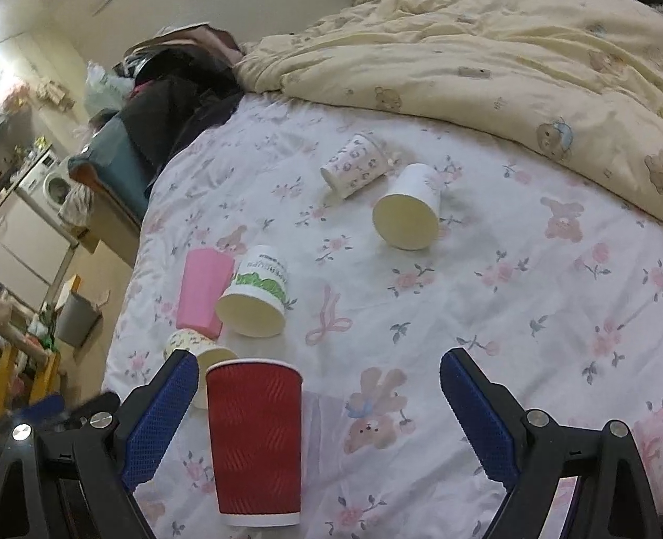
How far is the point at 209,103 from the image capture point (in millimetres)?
985

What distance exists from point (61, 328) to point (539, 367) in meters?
1.84

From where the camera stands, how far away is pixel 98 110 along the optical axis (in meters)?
0.90

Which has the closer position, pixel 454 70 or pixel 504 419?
pixel 504 419

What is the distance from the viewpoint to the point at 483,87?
35.7cm

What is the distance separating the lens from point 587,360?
0.19 metres

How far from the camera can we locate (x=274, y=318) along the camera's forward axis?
1.027 ft

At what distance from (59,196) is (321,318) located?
3.04 meters

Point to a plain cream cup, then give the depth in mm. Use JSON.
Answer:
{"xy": [408, 216], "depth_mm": 312}

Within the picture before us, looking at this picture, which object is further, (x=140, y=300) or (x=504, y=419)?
(x=140, y=300)

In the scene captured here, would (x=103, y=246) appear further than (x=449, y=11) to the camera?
Yes

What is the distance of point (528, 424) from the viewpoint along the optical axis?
0.07 m

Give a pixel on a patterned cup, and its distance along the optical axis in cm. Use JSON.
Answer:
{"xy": [356, 166], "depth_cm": 39.7}

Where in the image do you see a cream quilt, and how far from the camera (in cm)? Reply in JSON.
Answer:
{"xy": [542, 56], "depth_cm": 36.8}

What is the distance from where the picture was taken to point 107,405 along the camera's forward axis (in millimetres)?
157

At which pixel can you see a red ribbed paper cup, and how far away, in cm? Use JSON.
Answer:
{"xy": [256, 442], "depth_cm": 20.3}

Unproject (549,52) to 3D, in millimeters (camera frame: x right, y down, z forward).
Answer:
(383, -370, 367)

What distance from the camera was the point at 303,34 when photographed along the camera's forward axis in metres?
1.04

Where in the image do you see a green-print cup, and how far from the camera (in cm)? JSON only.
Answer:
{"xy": [259, 300], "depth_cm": 29.6}

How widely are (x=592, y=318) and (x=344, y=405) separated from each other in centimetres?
23.1

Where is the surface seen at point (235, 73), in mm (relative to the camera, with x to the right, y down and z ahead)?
(-331, -685, 945)

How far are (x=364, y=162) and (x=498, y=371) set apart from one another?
0.961 ft
